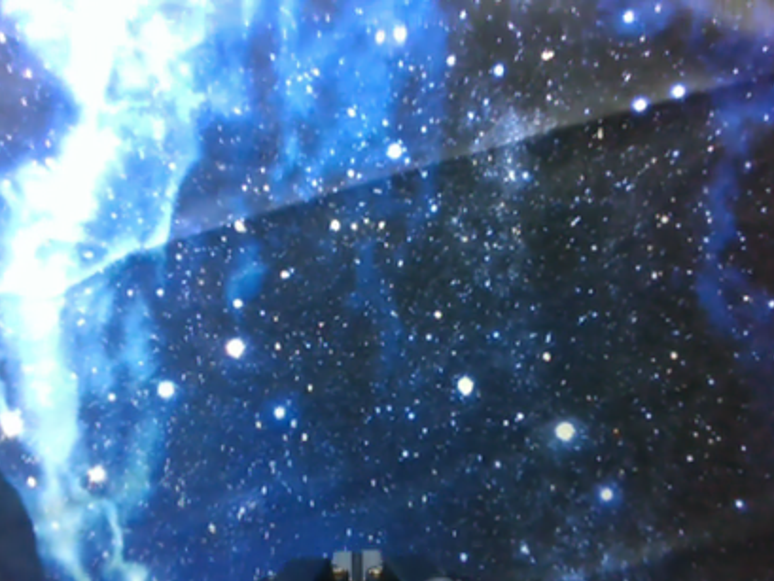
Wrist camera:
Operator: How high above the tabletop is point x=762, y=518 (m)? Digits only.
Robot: 0.000
